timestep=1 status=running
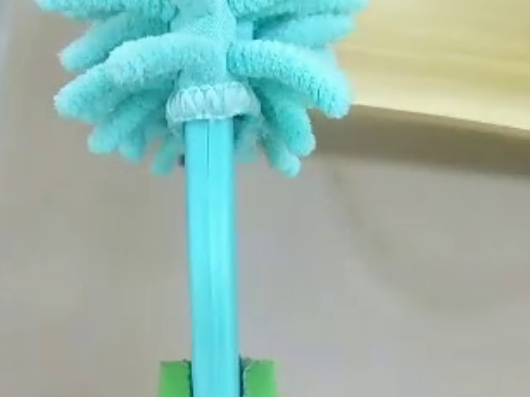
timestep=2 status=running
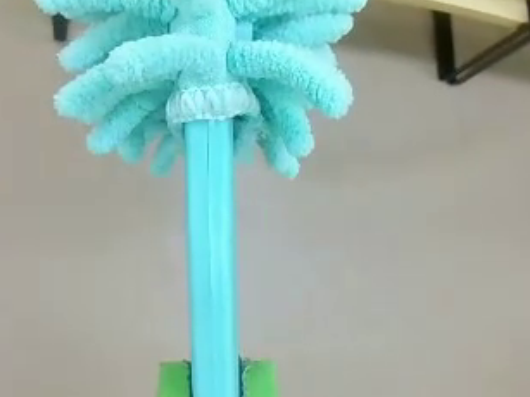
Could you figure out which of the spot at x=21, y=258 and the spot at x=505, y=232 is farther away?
Measured from the camera, the farther of the spot at x=21, y=258 and the spot at x=505, y=232 is the spot at x=505, y=232.

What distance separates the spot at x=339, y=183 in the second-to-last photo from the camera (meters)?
The camera is separated from the spot at x=339, y=183 in the second-to-last photo by 0.572m.

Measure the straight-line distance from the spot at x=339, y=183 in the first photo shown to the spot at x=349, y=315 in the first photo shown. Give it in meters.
Between the spot at x=339, y=183 in the first photo shown and the spot at x=349, y=315 in the first photo shown, the distance is 0.119m.

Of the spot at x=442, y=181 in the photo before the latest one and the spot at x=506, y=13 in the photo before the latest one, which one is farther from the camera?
From the camera's viewpoint, the farther of the spot at x=506, y=13 in the photo before the latest one and the spot at x=442, y=181 in the photo before the latest one is the spot at x=442, y=181 in the photo before the latest one.

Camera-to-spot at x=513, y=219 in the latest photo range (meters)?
The spot at x=513, y=219 in the latest photo is at a depth of 0.664m.

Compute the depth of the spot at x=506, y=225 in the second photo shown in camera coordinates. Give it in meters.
From the look of it, the spot at x=506, y=225 in the second photo shown is 0.661m from the camera.

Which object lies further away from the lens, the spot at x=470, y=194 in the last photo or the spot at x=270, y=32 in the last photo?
Between the spot at x=470, y=194 in the last photo and the spot at x=270, y=32 in the last photo, the greater distance from the camera belongs to the spot at x=470, y=194 in the last photo.

